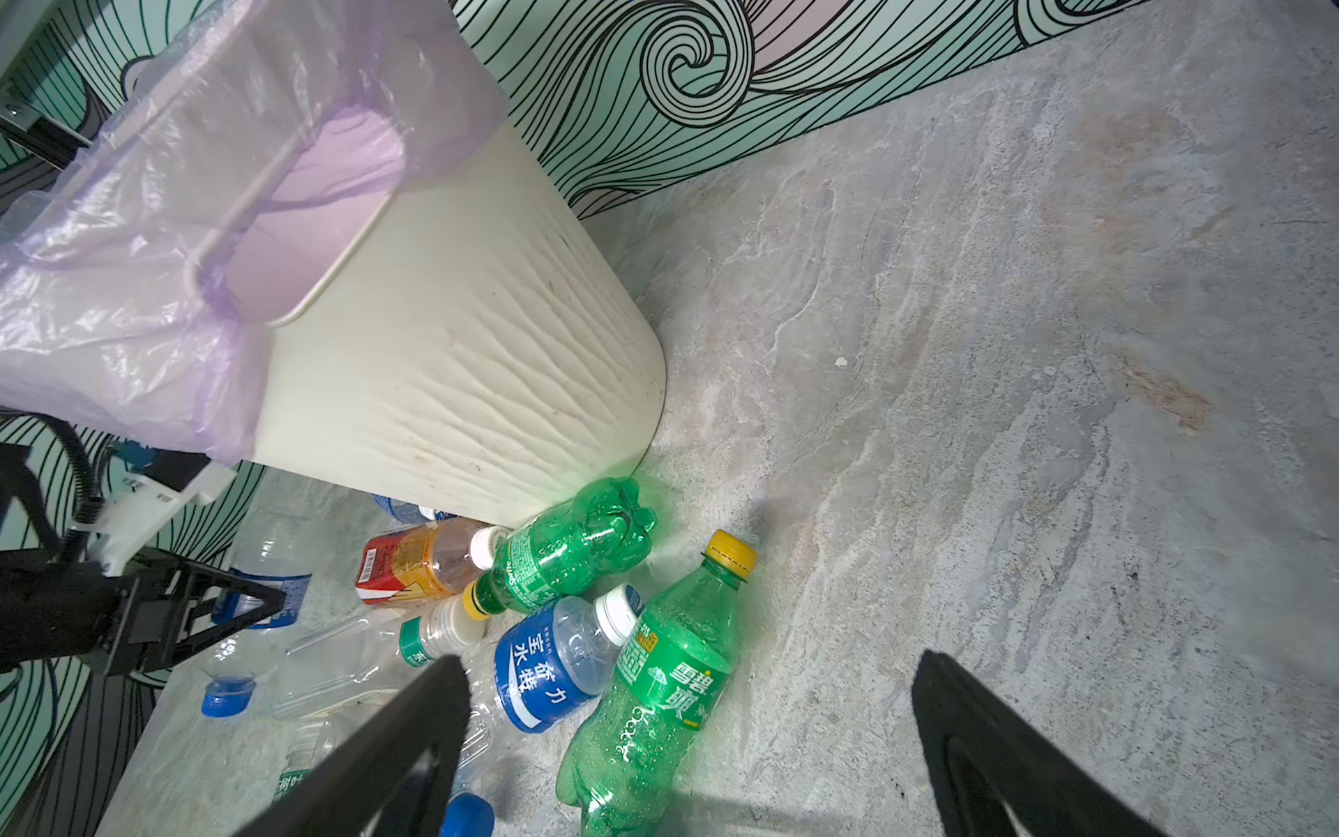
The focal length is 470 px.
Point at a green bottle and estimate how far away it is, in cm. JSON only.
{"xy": [681, 655], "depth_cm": 25.1}
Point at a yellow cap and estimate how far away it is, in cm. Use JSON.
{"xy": [732, 553], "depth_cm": 27.7}
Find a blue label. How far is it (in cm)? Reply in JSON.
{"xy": [541, 695], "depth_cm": 27.9}
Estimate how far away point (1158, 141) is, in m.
0.311
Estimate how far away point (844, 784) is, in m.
0.245
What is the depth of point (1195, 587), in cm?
21.8
